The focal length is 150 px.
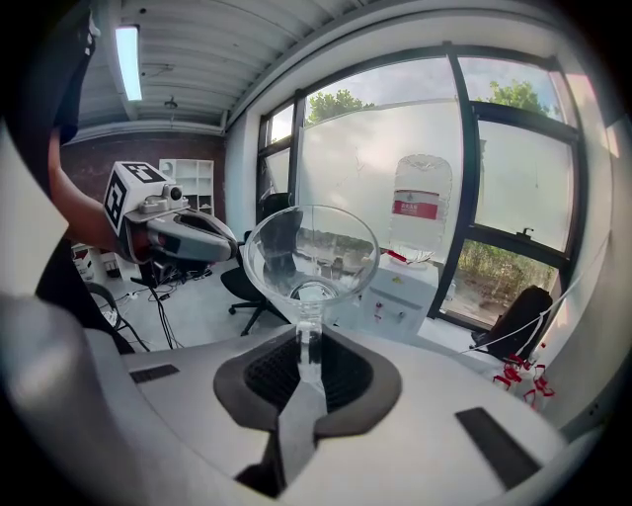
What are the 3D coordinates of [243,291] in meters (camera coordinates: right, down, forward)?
(-0.538, 0.310, 1.017)

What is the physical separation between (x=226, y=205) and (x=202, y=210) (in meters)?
0.52

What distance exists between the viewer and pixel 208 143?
2307mm

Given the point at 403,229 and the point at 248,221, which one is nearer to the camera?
the point at 403,229

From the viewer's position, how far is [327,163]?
146.3 centimetres

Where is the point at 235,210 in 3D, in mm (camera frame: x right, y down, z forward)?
(-1502, -730, 2535)

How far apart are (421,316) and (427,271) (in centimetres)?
20.4

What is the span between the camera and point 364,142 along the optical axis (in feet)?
3.76

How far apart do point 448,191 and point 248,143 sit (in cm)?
277.9

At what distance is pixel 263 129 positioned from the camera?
2.13 metres

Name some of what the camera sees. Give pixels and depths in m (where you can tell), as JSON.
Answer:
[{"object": "clear cup", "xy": [308, 260]}, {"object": "taps", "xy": [380, 309], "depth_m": 0.649}]

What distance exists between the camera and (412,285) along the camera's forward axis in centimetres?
52.8

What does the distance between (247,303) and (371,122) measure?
6.928ft

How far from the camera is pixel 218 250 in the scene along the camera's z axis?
0.14 metres

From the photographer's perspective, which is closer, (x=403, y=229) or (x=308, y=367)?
(x=308, y=367)

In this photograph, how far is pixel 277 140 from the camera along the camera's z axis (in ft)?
6.17

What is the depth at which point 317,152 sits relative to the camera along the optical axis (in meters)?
1.52

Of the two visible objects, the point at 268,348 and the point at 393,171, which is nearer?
the point at 268,348
